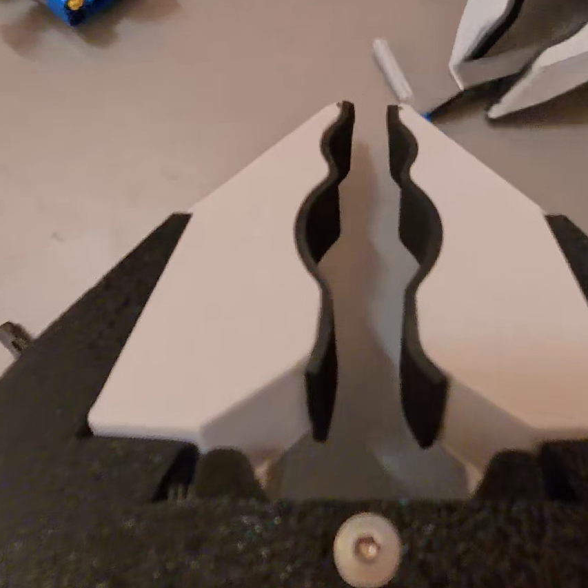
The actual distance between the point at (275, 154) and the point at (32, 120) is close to 9 cm.
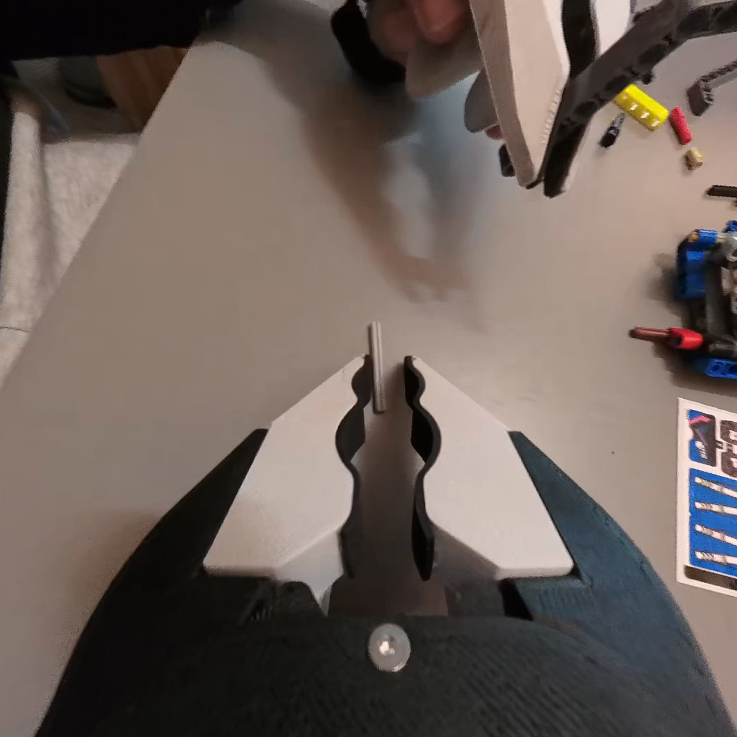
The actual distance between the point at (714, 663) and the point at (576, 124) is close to 20 cm.
